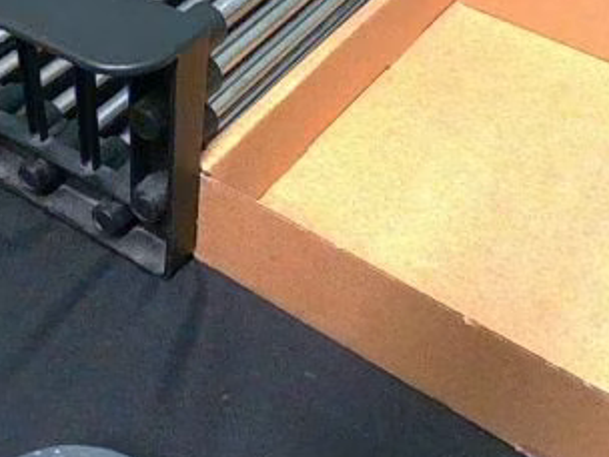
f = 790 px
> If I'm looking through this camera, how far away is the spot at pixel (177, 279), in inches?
9.7
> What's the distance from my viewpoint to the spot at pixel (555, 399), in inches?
8.0
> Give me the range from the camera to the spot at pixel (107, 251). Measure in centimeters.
25.1
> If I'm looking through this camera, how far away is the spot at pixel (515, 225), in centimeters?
28.3
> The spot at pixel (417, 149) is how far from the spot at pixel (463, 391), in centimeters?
11.2
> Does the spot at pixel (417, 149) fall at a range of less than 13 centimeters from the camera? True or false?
False.
